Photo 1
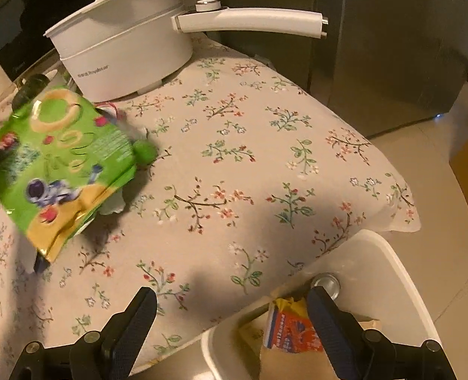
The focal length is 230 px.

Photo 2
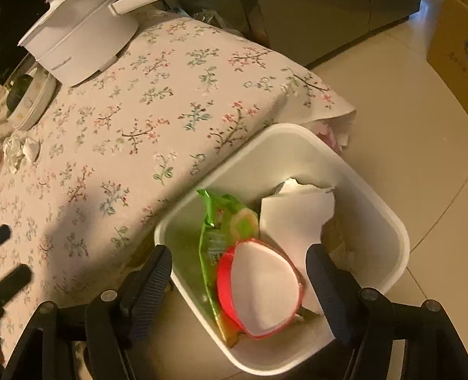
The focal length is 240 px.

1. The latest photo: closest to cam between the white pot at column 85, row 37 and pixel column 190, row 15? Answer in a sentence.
That's the white pot at column 85, row 37.
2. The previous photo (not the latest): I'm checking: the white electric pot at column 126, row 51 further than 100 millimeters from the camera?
yes
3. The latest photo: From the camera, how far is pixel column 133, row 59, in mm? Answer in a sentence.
It's about 348 millimeters away.
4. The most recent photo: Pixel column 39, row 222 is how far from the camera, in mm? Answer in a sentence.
The camera is 278 millimeters from pixel column 39, row 222.
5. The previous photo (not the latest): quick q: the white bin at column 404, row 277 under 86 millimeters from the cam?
no
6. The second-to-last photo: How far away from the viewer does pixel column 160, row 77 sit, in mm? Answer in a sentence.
It's 319 millimeters away.
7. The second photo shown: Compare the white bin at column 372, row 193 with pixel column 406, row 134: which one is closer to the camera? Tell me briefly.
The white bin at column 372, row 193, I think.
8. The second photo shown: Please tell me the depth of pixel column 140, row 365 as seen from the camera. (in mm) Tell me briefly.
460 millimeters, roughly.
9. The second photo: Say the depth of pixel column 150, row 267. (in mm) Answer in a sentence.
It's roughly 95 millimeters from the lens.
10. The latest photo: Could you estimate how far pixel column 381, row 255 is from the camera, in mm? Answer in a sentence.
It's roughly 228 millimeters from the lens.
